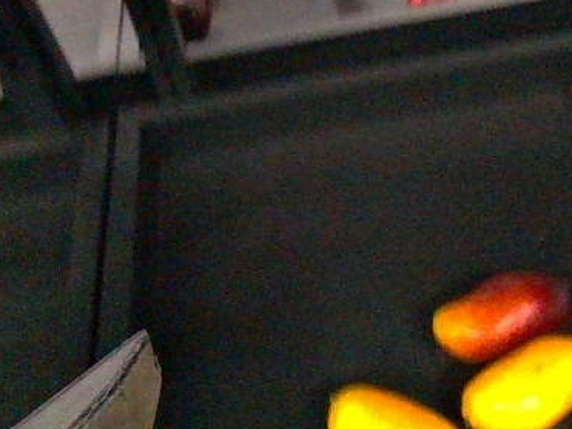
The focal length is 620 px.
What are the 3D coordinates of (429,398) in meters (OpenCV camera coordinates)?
(0.117, 0.150, 0.491)

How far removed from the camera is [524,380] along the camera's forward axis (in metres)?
0.435

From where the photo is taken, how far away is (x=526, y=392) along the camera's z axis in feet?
1.414

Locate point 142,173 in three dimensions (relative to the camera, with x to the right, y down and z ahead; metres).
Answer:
(-0.156, -0.045, 0.693)

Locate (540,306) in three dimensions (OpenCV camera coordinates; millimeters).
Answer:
(208, 75, 484)

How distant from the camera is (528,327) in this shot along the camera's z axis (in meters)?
0.479

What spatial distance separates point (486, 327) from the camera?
1.579ft

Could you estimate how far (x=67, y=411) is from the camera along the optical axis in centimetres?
8.2

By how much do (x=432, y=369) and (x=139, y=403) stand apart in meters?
0.450

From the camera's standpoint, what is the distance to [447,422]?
473 mm

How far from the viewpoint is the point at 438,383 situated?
19.58 inches

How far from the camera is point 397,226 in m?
0.634

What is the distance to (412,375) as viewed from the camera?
20.01 inches
